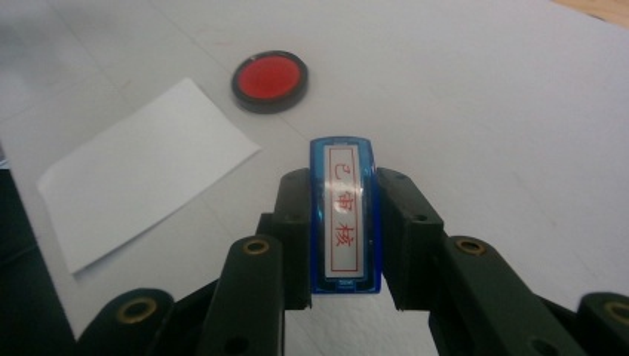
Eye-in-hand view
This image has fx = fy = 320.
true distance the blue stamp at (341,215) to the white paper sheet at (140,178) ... 22 centimetres
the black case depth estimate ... 28 centimetres
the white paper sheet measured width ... 15 centimetres
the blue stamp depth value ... 9 centimetres
